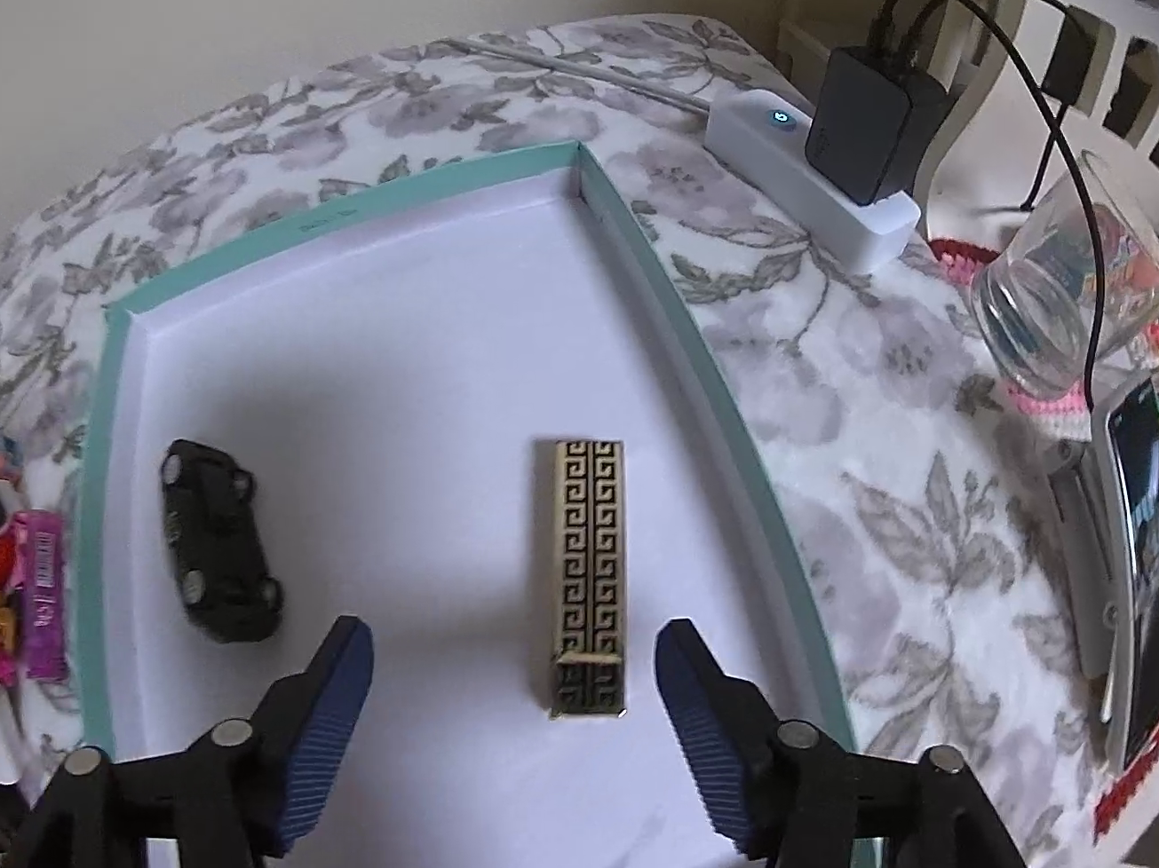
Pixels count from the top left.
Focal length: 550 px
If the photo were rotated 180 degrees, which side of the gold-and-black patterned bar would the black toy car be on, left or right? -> right
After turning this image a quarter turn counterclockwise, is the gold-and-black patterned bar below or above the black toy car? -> above
